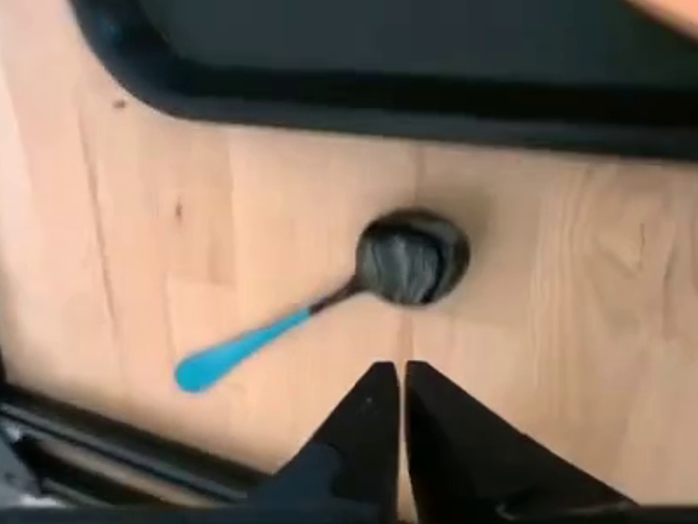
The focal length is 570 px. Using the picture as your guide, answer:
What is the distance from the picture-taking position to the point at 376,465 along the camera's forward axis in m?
0.06

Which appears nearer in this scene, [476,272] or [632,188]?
[632,188]

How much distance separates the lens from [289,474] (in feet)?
0.20

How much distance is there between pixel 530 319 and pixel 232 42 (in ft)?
0.56

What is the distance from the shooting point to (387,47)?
21.7 centimetres

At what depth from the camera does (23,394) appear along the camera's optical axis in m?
0.39

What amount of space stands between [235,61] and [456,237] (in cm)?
12.0

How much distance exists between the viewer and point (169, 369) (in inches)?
12.90

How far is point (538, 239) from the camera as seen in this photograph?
21.7 cm

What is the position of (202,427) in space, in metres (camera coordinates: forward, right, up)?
(0.331, -0.086, -0.098)

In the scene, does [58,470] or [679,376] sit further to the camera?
[58,470]

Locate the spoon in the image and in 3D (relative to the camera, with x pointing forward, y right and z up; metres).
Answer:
[321,310], at (0.268, -0.013, -0.023)

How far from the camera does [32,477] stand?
0.39 metres

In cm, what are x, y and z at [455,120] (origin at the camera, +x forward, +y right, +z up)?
(19.5, 3.7, 4.8)

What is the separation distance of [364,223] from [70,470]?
0.29 meters

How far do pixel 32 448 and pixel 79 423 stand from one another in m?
0.06

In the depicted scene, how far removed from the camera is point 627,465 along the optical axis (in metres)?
0.23

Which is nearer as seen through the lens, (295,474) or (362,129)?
(295,474)
